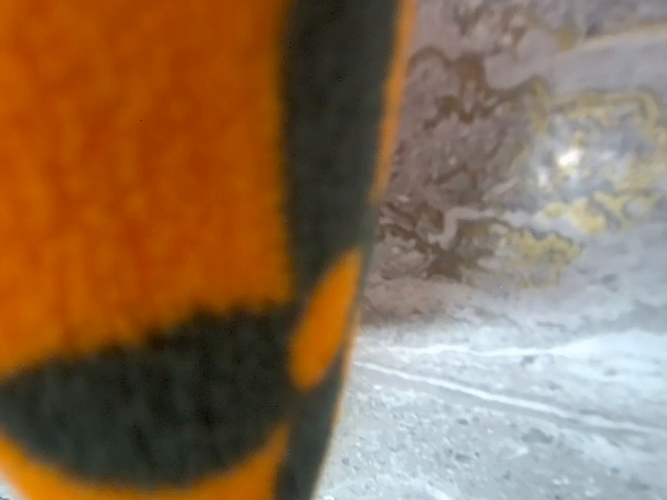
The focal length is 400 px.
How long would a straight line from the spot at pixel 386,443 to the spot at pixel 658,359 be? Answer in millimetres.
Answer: 65 mm
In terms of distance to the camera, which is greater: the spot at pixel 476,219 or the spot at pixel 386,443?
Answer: The spot at pixel 386,443
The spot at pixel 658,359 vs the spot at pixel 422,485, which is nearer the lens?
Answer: The spot at pixel 658,359
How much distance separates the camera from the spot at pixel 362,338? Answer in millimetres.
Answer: 107 mm
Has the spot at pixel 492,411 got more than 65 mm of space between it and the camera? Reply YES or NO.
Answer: YES
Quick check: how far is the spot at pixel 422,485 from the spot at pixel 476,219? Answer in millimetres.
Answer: 87 mm
